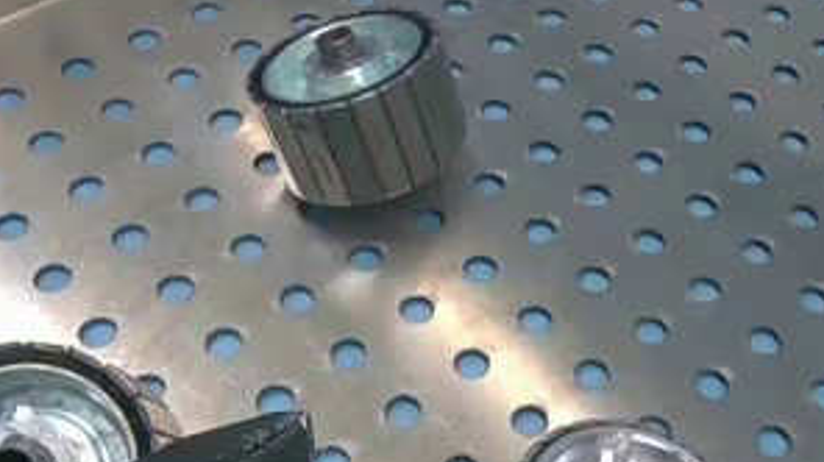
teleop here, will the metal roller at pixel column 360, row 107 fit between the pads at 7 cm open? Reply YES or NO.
YES

